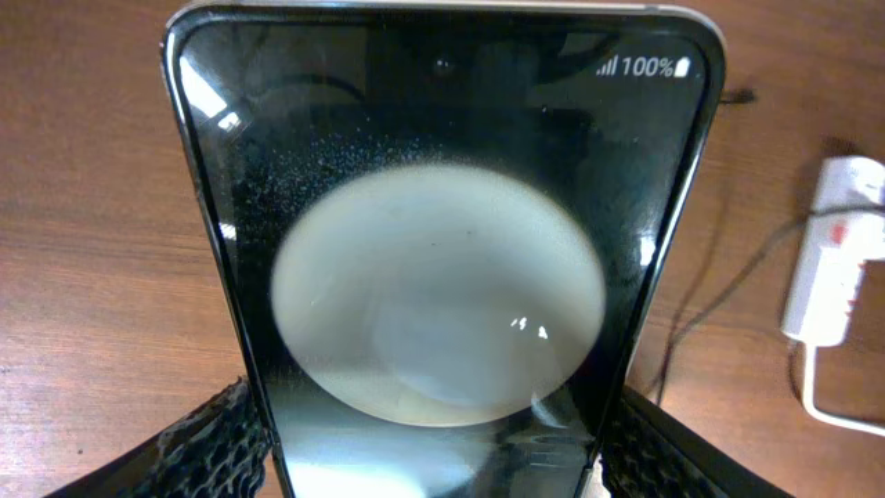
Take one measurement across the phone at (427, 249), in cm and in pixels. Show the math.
Physical size ≈ 6.8 cm
Edges: (213, 249), (665, 249)
Apparent size = 665 - 213 = 452 px
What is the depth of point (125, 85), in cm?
33.0
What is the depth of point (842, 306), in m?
0.490
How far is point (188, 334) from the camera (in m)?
0.366
